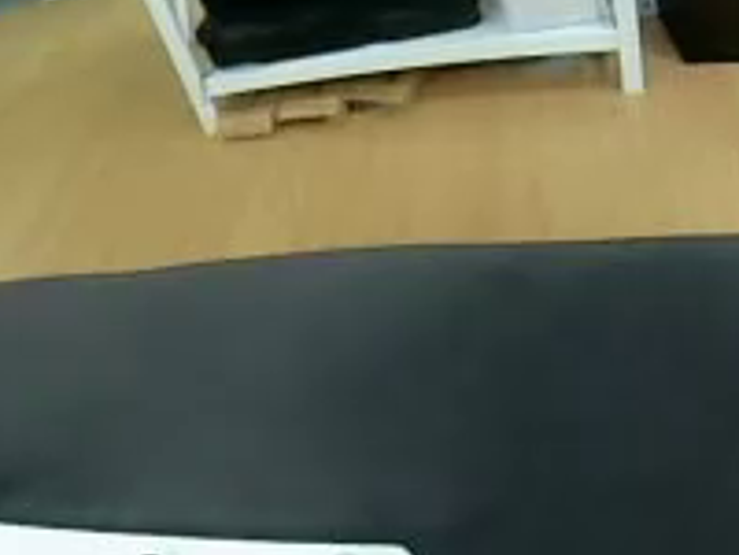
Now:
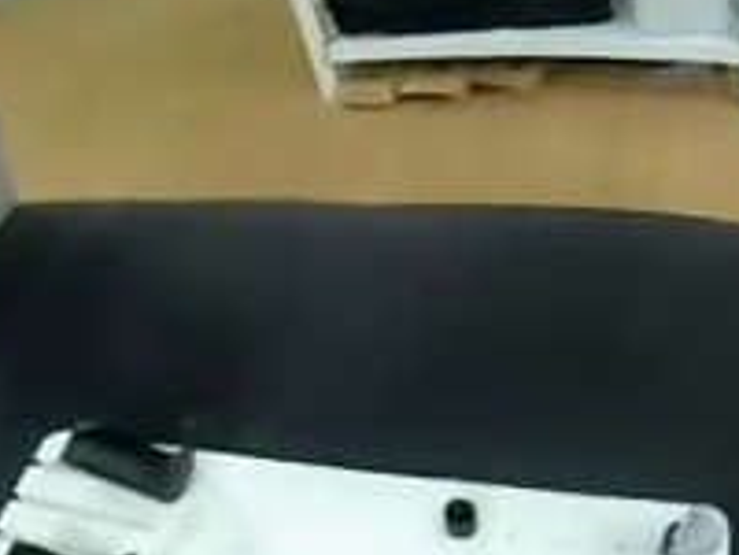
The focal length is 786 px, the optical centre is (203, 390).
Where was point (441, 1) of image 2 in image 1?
[310, 24]
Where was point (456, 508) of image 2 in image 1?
out of view
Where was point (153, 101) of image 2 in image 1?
[44, 153]
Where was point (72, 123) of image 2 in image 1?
out of view
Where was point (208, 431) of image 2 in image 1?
out of view
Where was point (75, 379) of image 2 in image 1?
out of view
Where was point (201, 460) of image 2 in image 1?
out of view
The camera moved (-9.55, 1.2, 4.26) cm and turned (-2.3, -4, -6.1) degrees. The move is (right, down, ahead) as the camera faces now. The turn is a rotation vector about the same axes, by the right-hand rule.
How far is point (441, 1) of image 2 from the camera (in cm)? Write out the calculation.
In image 1: (310, 24)
Lens distortion: too large to triangulate
Depth ~ 171.2 cm
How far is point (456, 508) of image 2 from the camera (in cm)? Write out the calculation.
In image 1: out of view, so can't triangulate
Depth ~ 26.3 cm
